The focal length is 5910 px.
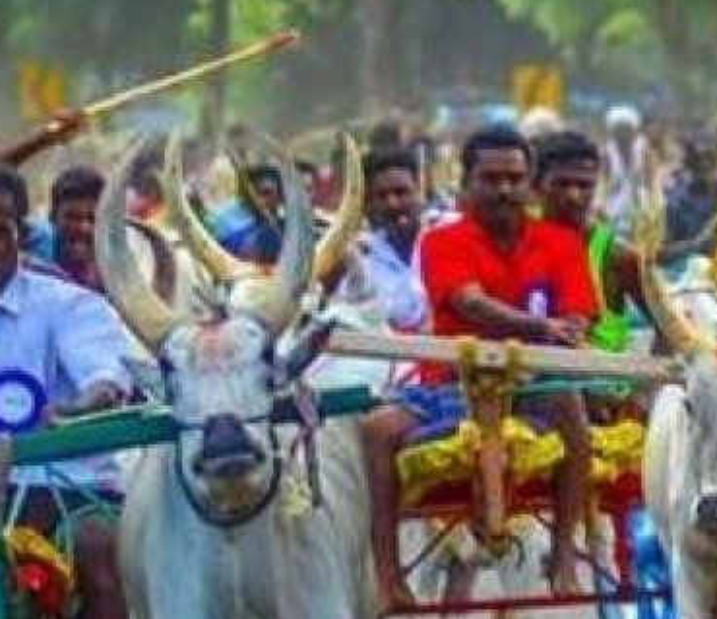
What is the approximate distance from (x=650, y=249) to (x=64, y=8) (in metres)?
51.6

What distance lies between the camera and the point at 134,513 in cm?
1453

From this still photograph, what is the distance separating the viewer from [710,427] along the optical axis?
17.6 metres

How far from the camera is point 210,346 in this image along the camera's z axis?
533 inches

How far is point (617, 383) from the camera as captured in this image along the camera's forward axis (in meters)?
17.0

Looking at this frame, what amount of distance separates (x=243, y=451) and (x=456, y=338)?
348 centimetres

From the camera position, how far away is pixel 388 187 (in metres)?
21.2

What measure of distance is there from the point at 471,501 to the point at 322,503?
2.74 m

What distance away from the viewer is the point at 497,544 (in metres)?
17.4

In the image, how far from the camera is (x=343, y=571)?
14.5 meters

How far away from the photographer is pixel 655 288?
1788 centimetres

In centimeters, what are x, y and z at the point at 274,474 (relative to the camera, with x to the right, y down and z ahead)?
(-19, 38, 1364)

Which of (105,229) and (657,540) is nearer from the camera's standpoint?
(105,229)

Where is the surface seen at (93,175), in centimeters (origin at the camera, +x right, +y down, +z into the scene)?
(-88, -45, 1979)

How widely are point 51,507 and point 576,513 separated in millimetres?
2846

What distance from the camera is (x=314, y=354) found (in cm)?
1364

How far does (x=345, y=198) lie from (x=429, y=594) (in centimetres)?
649

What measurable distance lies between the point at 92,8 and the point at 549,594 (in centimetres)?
5339

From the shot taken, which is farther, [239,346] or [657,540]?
[657,540]

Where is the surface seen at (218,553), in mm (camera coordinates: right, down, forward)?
(-332, 577, 13986)

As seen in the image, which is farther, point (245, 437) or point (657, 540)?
point (657, 540)
